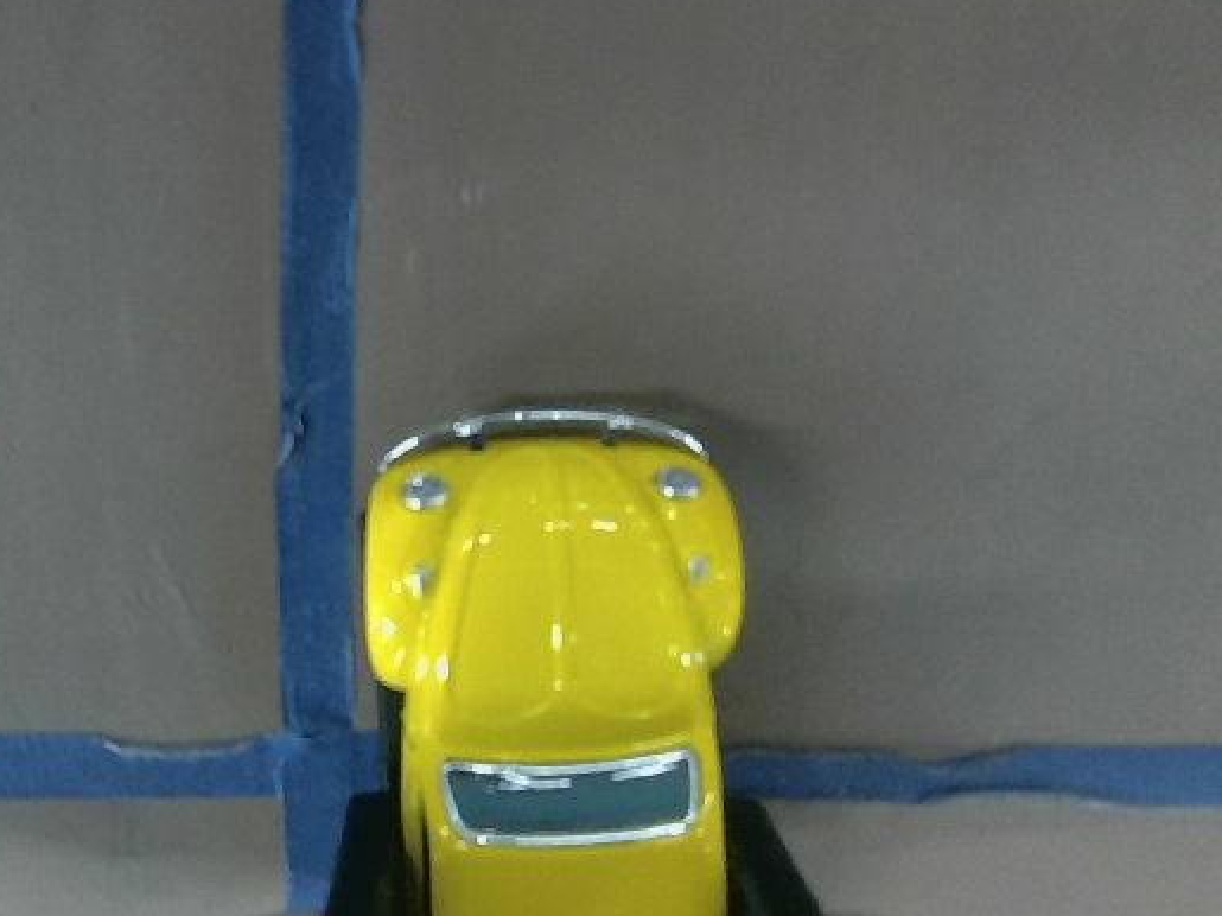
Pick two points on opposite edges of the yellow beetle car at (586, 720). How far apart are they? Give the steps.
Physical size ~ 3.6 cm
Opposite edges: (402, 720), (713, 720)
Apparent size = 713 - 402 = 311 px
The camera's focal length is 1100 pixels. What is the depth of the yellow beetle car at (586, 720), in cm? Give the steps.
Distance from the camera = focal length * physical size / apparent size = 1100 * 3.6 / 311 = 12.7 cm
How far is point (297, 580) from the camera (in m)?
0.155
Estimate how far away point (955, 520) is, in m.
0.162
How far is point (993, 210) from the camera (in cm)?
15.4
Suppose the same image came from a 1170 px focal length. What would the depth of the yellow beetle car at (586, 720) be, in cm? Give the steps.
Distance from the camera = focal length * physical size / apparent size = 1170 * 3.6 / 311 = 13.5 cm
